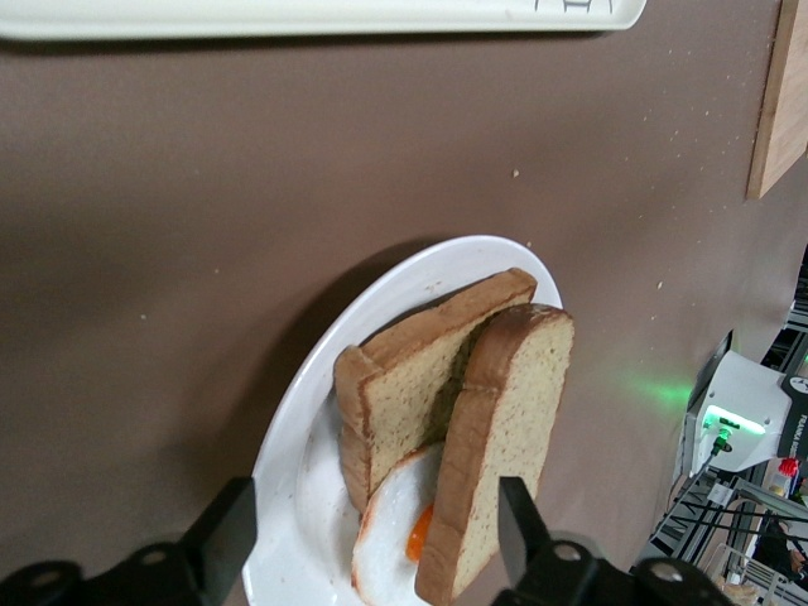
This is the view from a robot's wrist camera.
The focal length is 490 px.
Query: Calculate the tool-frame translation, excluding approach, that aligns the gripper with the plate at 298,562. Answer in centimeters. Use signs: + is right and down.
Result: (-3.7, 5.1)
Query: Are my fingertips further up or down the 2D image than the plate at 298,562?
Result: up
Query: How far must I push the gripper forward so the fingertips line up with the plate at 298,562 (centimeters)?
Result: 4.1
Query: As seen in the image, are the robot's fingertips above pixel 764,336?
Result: no
